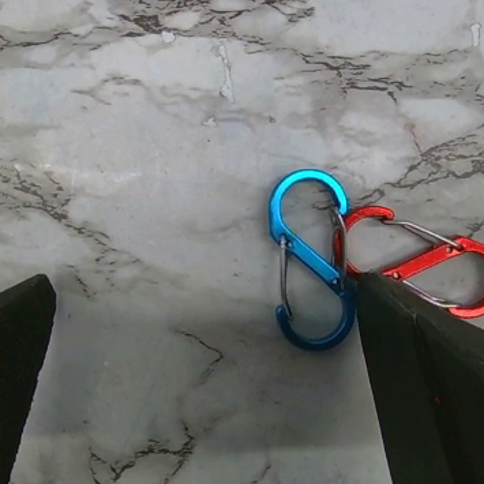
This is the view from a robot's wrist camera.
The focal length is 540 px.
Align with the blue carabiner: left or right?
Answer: right
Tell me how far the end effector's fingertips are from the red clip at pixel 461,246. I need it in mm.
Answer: 74
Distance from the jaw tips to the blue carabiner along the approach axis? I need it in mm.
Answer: 11
